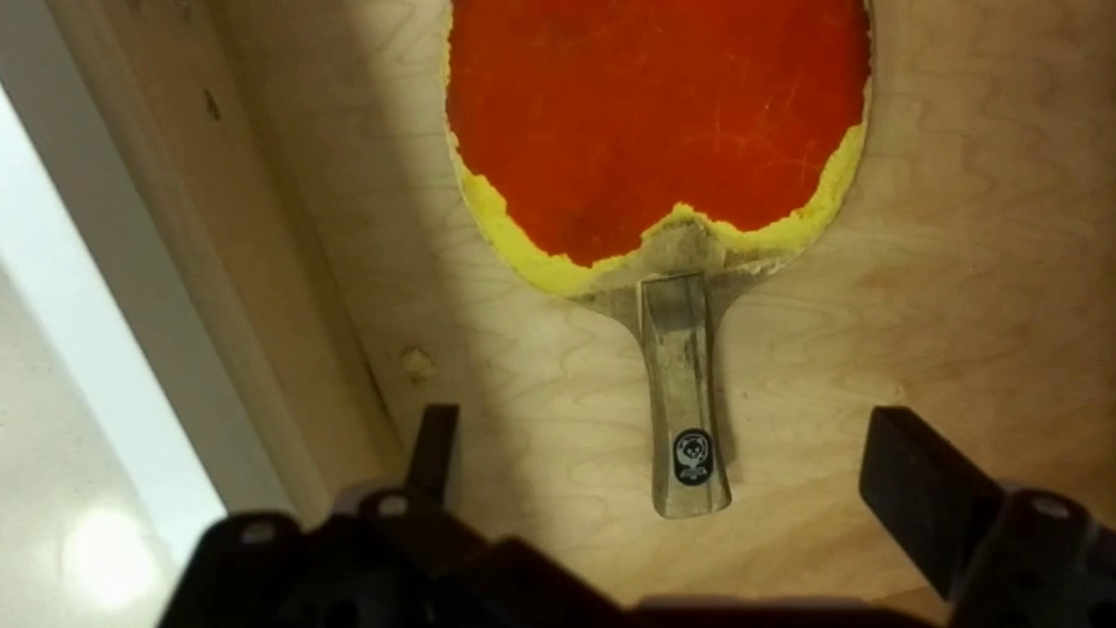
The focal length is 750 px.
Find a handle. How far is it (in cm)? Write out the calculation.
Pixel: (693, 492)
Opposite edges: (651, 400), (712, 393)
Size in pixels = √((712 − 651)² + (400 − 393)²) = 61 px
Real size ≈ 2.4 cm
Distance from the camera = focal length × real size / size in pixels = 750 × 2.4 / 61 = 29.5 cm
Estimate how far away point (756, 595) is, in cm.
35.0
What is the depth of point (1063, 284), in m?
0.31
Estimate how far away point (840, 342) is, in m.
0.31
